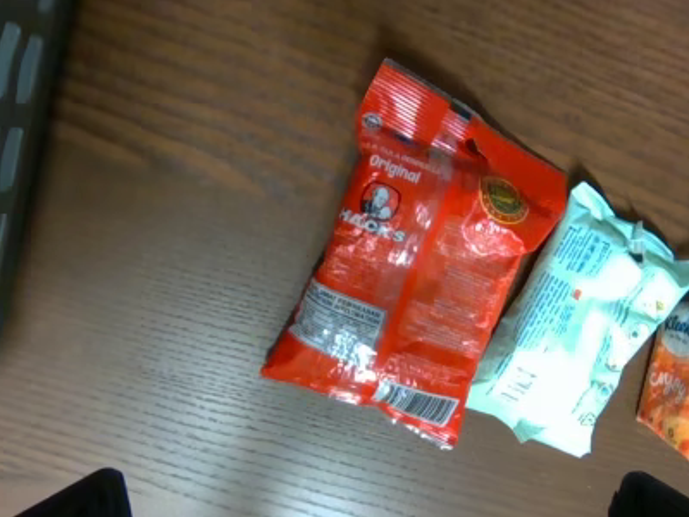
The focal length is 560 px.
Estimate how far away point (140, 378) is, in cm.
30.0
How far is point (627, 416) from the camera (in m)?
0.329
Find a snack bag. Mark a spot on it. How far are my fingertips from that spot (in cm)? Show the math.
Where the fingertips would meet: pixel (359, 502), depth: about 9.5 cm
Snack bag: pixel (455, 199), depth: about 25.8 cm
Ahead = object depth - fingertip depth = 25.8 - 9.5 = 16.3 cm
Right of the fingertips: about 4.3 cm
Down from the fingertips: about -8.2 cm
Total distance = sqrt(ahead^2 + right^2 + down^2) = sqrt(16.3^2 + 4.3^2 + (-8.2)^2) = 18.7 cm
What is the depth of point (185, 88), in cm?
27.0
